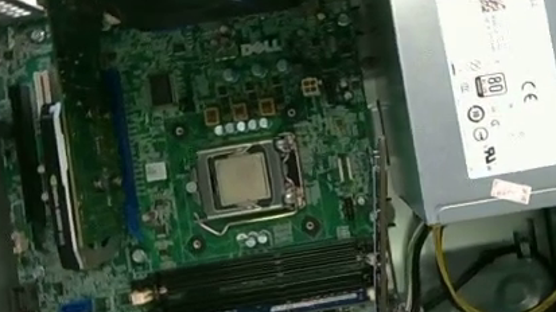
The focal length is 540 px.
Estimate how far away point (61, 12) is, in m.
0.29
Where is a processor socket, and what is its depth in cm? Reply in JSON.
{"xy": [248, 180], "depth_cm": 34.4}
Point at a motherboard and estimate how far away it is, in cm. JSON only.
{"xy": [189, 163], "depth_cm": 34.9}
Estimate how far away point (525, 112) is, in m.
0.21
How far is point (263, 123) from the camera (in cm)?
34.4
